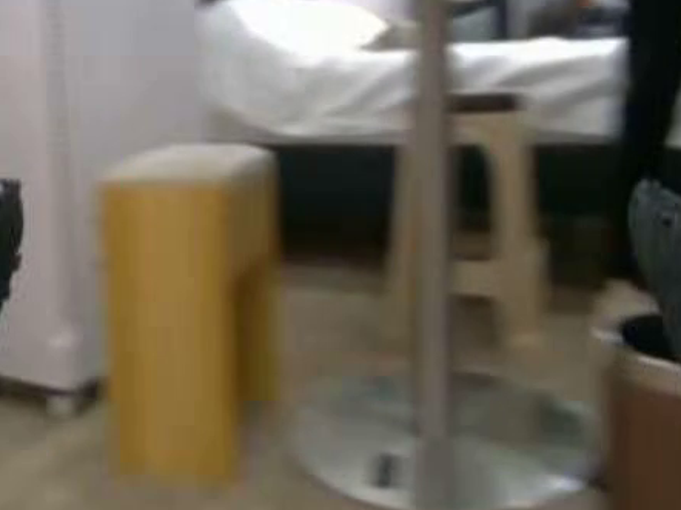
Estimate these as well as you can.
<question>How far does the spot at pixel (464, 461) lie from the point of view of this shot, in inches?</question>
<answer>54.4in.</answer>
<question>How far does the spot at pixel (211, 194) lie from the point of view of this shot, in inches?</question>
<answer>49.2in.</answer>
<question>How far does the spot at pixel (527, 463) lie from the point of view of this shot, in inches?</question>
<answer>54.4in.</answer>
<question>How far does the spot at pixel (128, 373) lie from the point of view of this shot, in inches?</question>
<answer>52.7in.</answer>
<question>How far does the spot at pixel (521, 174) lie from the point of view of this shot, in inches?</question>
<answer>74.1in.</answer>
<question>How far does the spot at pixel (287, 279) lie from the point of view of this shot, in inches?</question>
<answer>98.1in.</answer>
